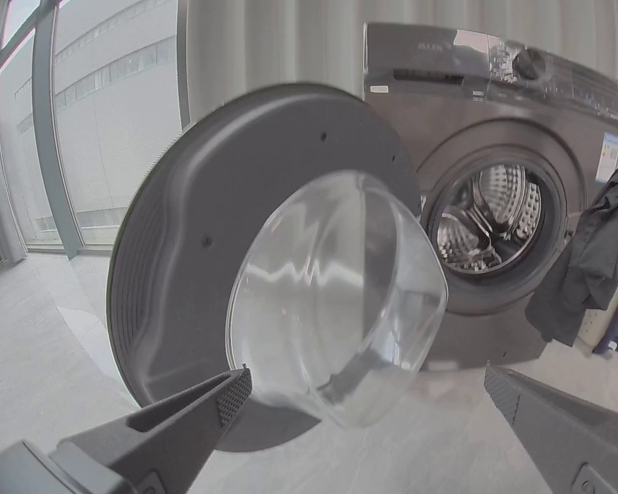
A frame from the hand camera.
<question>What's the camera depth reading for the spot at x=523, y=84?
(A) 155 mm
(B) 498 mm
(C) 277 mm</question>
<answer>(C)</answer>
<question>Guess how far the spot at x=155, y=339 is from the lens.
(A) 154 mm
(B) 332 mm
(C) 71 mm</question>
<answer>(A)</answer>
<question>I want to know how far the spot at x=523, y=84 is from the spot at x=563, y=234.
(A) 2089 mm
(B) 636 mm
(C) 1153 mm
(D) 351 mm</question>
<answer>(D)</answer>
